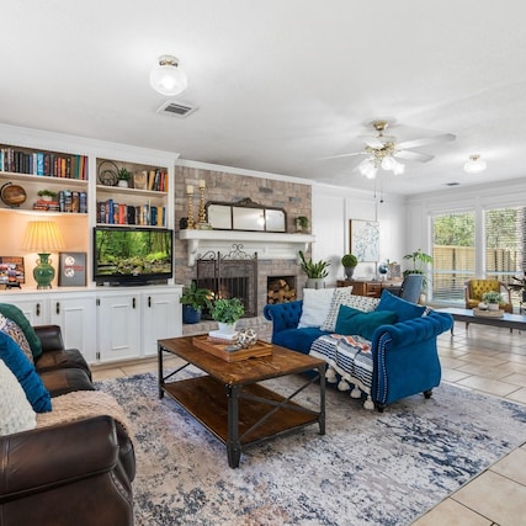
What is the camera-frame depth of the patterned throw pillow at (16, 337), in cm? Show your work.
Edge pixels: (1, 328), (33, 361)
Physical size parallel to the image plane ≈ 29.2 cm
Apparent size = √((33 − 1)² + (361 − 328)²) = 46 px
Focal length ≈ 380 px
Distance = focal length × physical size ÷ apparent size = 380 × 29.2 ÷ 46 = 241.2 cm
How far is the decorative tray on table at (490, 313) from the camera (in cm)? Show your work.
Edge pixels: (472, 312), (504, 314)
Physical size parallel to the image plane ≈ 39.6 cm
Apparent size = √((504 − 472)² + (314 − 312)²) = 32 px
Distance = focal length × physical size ÷ apparent size = 380 × 39.6 ÷ 32 = 470.2 cm
